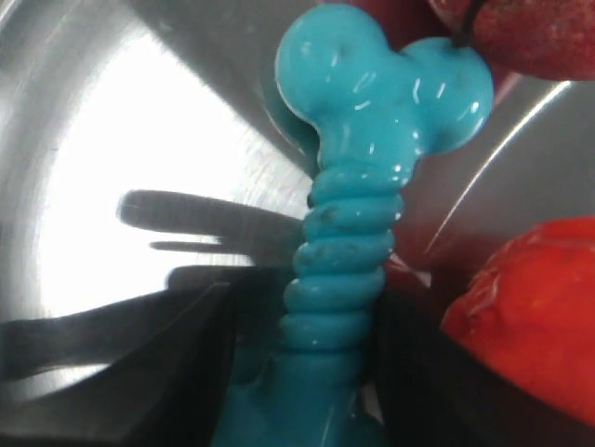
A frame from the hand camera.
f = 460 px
**Question:** Depth of the spot at pixel column 66, row 100 from the viewer? Report lengths in cm.
**Answer:** 12.0

**Question:** What depth would a depth sensor at the camera report for the spot at pixel column 487, row 182? Report lengths in cm.
**Answer:** 14.1

**Question:** How far does the spot at pixel column 334, row 375 lie from the point of view of this shot? Report lengths in cm.
**Answer:** 10.7

**Question:** Can you tell how far the spot at pixel column 188, row 99 is from the camera? Report lengths in cm.
**Answer:** 12.6

**Question:** how far the spot at pixel column 363, row 312 from the spot at pixel column 334, row 375
Report lengths in cm.
**Answer:** 1.7

